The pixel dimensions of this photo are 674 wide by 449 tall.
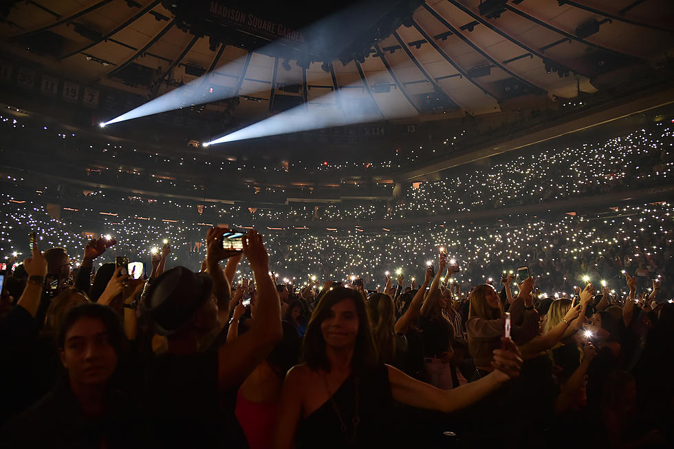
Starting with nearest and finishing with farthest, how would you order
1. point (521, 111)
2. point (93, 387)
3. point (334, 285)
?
1. point (93, 387)
2. point (334, 285)
3. point (521, 111)

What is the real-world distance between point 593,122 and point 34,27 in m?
28.2

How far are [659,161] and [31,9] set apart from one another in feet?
96.6

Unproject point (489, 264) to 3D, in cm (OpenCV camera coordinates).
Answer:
(966, 255, 2267)

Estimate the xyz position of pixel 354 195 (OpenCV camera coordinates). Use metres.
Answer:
(1.58, -2.58, 32.28)

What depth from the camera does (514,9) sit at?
14969 mm

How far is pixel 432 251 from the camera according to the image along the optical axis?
86.9 ft

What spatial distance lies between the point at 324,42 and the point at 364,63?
11.4 meters

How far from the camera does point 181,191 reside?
29906 millimetres

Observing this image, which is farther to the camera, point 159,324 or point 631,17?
point 631,17

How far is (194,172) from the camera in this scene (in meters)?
30.0

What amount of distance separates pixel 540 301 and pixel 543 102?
717 inches

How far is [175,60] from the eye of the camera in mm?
21438

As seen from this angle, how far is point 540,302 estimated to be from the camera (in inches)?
309

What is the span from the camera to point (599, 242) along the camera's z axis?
17.8 metres

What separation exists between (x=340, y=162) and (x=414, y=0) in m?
22.5

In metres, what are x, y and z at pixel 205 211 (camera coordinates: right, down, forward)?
(-11.36, -1.16, 30.84)

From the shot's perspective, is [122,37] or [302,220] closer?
[122,37]

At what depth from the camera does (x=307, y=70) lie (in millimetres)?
22516

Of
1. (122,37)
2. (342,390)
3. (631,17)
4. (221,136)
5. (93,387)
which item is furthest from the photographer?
(221,136)

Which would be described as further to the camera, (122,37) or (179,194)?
(179,194)

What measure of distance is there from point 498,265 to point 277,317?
22.9 m

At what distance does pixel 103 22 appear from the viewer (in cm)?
1761
